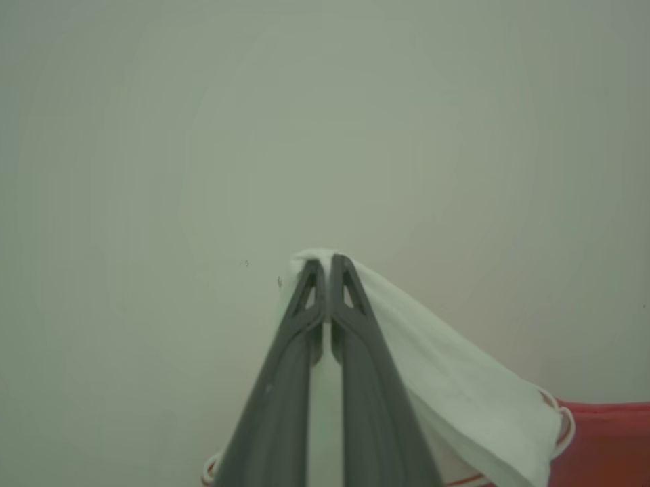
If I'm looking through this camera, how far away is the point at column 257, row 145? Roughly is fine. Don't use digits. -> Twenty-eight centimetres.
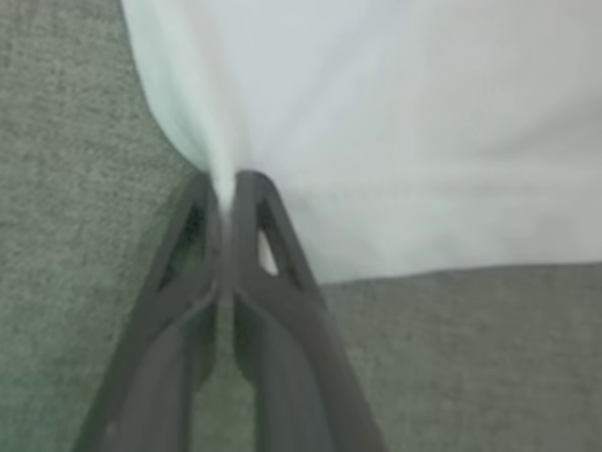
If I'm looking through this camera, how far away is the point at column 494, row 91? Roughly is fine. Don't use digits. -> Twelve centimetres.
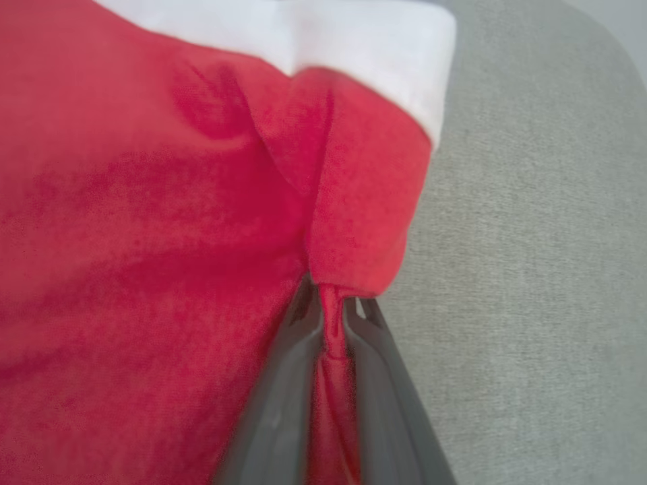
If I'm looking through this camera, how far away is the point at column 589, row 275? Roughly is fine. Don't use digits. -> Fourteen centimetres.
